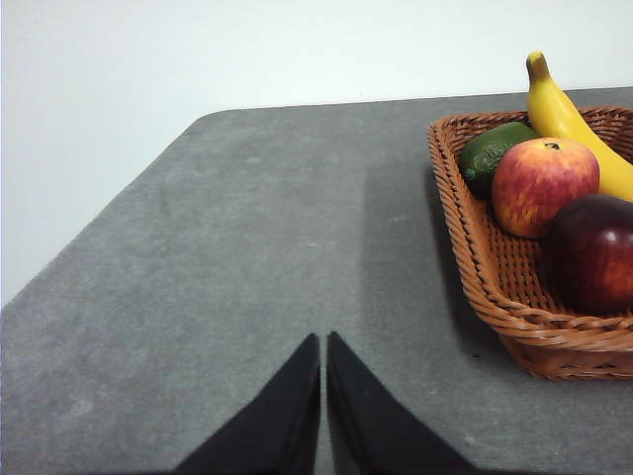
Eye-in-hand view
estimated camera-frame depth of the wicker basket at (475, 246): 252 millimeters
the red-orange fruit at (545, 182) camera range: 303 millimeters
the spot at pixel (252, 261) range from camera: 364 millimeters
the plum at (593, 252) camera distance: 246 millimeters
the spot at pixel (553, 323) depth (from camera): 202 millimeters
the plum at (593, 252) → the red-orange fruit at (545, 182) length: 73 millimeters
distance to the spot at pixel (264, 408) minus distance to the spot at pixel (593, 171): -223 millimeters
